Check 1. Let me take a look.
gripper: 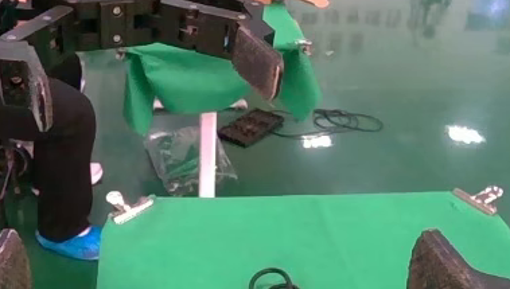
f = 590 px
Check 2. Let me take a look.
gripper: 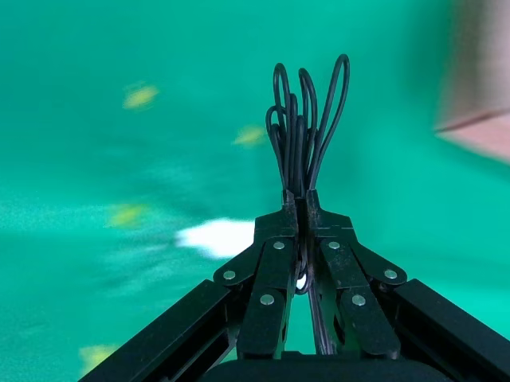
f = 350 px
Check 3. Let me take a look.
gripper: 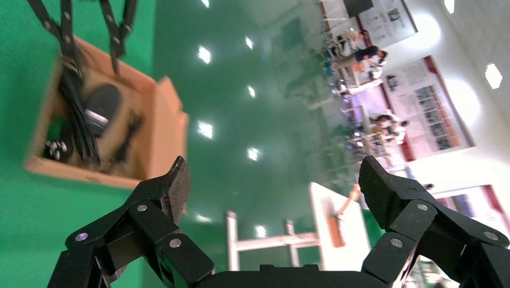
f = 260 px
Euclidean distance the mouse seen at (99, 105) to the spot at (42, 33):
147 mm
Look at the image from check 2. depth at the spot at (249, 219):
226 mm
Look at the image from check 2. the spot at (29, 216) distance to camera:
207 mm
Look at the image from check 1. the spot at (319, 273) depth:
723 mm
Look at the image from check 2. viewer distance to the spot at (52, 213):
209 mm
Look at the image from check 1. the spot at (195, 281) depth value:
689 mm
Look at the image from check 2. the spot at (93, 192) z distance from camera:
213 mm
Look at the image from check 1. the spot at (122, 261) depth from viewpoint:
708 mm
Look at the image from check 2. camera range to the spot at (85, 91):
211 mm
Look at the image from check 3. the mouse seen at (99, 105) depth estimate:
469 mm
